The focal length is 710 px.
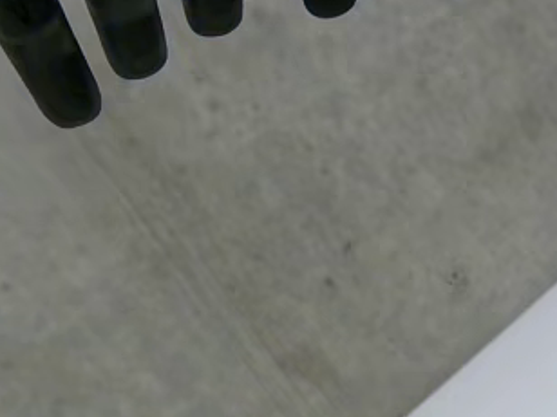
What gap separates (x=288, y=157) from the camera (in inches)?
27.77

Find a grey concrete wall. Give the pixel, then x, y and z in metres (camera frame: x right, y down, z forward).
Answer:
[38, 385], at (-0.203, 0.152, 0.613)

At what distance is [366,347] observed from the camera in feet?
2.241

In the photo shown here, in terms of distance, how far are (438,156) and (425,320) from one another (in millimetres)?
174

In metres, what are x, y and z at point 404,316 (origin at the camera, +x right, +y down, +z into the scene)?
(0.126, 0.109, 0.698)

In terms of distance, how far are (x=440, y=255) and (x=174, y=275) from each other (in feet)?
0.880

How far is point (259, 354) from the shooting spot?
660 millimetres

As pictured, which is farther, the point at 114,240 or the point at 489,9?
the point at 489,9

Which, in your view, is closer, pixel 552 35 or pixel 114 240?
pixel 114 240

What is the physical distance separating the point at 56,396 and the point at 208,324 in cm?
14.3

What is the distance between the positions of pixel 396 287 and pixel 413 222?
0.070m

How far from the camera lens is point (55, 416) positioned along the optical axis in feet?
2.005

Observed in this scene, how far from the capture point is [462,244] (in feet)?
2.387

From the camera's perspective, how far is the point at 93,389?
622 millimetres

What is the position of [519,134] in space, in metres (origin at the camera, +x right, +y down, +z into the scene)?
(0.265, -0.081, 0.770)

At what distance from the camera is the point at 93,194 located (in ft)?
2.158

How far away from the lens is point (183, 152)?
68.3 centimetres
